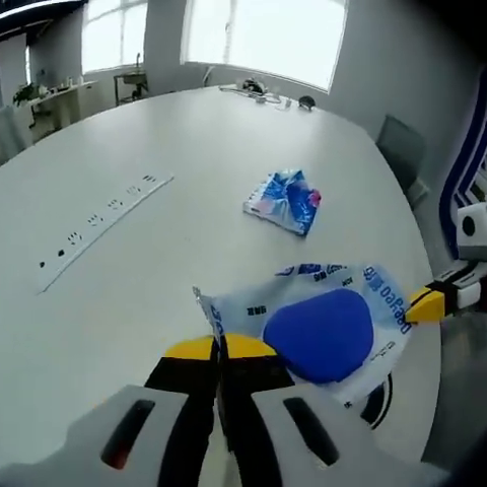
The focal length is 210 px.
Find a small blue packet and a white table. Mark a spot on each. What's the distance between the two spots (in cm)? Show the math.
Small blue packet: at (285, 200), depth ≈ 28.1 cm
White table: at (42, 304), depth ≈ 17.9 cm
Gap across the image ≈ 32.7 cm
Depth gap = 28.1 - 17.9 = 10.2 cm
Straight-line distance = √(gap across the image² + depth gap²) = √(32.7² + 10.2²) = 34.3 cm
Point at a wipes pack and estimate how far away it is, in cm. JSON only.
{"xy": [321, 330], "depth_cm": 13.5}
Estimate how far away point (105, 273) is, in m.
0.22
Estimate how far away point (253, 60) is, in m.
1.66
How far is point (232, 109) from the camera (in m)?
0.79
